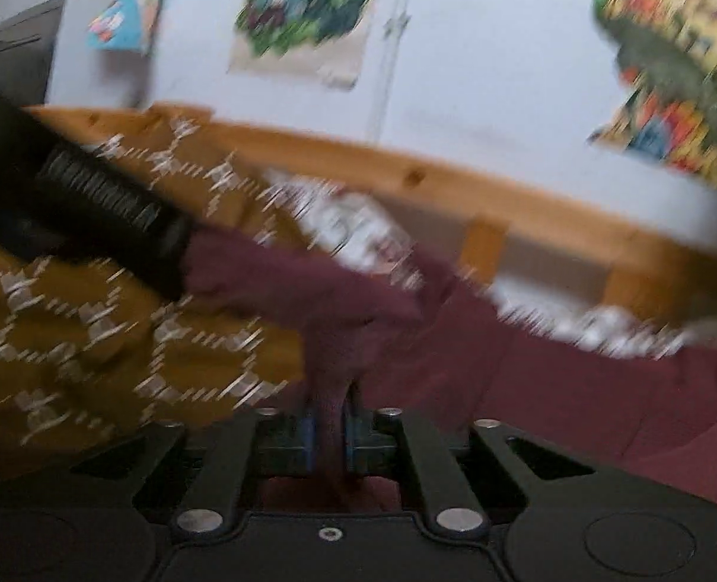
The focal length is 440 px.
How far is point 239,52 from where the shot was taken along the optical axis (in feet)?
2.165

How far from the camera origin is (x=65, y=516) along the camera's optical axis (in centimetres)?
4.8

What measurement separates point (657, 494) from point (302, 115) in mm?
675

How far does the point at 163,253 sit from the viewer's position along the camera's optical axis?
12.0 centimetres

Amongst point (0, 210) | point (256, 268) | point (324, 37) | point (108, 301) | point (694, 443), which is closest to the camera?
point (0, 210)

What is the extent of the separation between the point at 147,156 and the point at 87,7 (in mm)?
816

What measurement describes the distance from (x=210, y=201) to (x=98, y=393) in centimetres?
26.0

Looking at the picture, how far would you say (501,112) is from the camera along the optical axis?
531 millimetres

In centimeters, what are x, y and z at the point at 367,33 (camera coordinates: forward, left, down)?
(57.4, -1.8, -37.6)

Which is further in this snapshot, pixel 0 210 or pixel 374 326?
pixel 374 326

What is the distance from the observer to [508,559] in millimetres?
47

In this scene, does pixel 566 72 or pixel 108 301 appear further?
pixel 566 72

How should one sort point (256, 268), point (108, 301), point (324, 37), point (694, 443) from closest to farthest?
point (694, 443) → point (108, 301) → point (256, 268) → point (324, 37)

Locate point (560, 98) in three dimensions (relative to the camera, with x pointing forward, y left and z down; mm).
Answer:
(495, -264, -247)

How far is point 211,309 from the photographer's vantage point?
1.242 feet

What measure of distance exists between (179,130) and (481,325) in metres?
0.407

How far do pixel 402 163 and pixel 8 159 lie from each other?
48.7 cm

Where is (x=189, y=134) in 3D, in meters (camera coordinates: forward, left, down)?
(0.485, 0.202, -0.189)

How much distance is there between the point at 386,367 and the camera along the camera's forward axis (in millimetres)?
316

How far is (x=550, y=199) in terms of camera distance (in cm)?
47.3

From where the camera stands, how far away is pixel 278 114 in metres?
0.658

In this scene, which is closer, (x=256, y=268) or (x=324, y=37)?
(x=256, y=268)

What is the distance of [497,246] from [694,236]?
0.916ft
